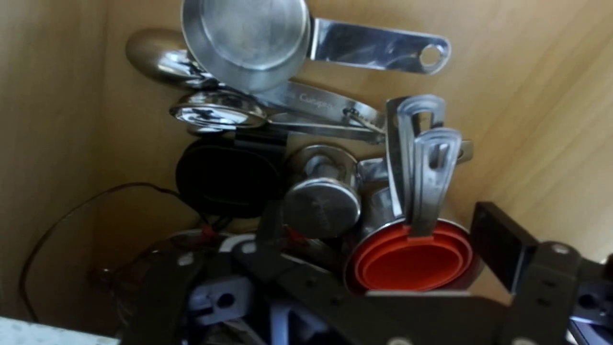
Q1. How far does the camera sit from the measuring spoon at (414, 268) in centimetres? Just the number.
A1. 22.0

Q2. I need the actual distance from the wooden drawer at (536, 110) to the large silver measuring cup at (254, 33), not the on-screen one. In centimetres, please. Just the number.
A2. 16.1

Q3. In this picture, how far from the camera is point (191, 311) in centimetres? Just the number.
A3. 9.0

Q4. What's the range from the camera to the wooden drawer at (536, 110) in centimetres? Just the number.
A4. 19.8

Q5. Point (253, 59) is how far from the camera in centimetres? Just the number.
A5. 18.0

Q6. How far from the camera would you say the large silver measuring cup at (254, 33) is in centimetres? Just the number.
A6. 17.4

